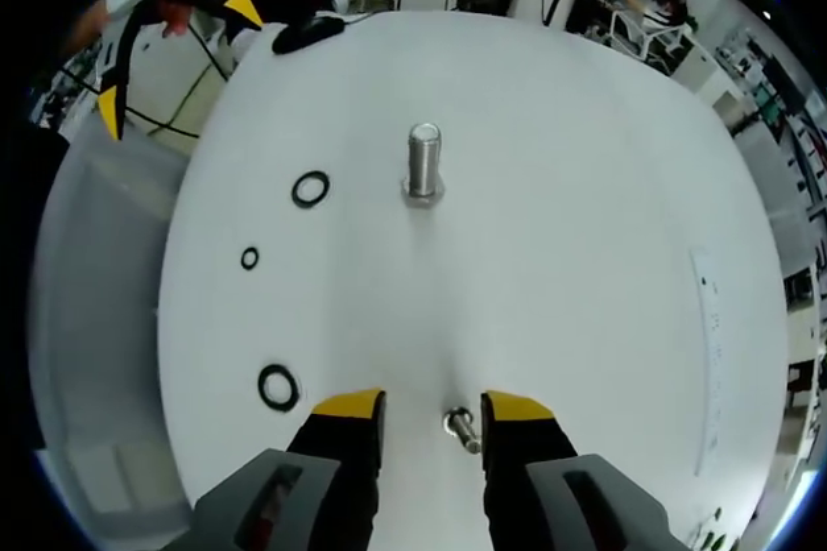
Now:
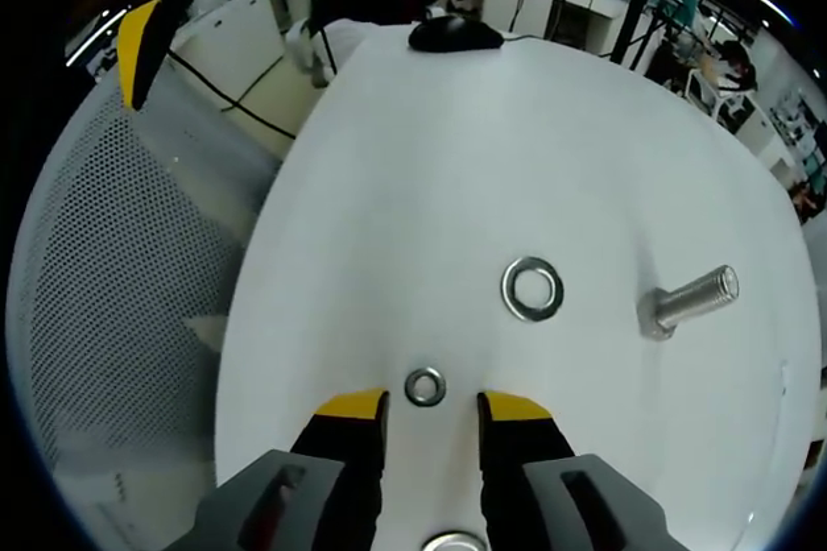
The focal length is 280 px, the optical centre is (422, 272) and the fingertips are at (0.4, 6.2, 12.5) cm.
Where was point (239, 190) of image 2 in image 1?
[170, 191]
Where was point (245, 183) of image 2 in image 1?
[172, 190]
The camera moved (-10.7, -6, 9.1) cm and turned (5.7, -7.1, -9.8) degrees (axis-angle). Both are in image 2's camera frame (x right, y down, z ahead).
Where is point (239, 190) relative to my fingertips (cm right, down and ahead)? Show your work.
Same point in image 1: (170, 191)
Lens distortion: too large to triangulate
Estimated depth ≈ 16.0 cm
Right of the camera ≈ -12.8 cm
Down from the camera ≈ -5.7 cm
From the fingertips = (right, down, depth) − fingertips = (-12.8, -5.7, 16.0) − (0.4, 6.2, 12.5) = (-13.2, -11.9, 3.5) cm
If I closed now, would that point be between the fingertips? no
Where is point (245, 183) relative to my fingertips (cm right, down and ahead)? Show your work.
Same point in image 1: (172, 190)
Lens distortion: too large to triangulate
Estimated depth ≈ 16.5 cm
Right of the camera ≈ -12.6 cm
Down from the camera ≈ -6.3 cm
From the fingertips = (right, down, depth) − fingertips = (-12.6, -6.3, 16.5) − (0.4, 6.2, 12.5) = (-13.0, -12.5, 4.0) cm
If I closed now, would that point be between the fingertips? no
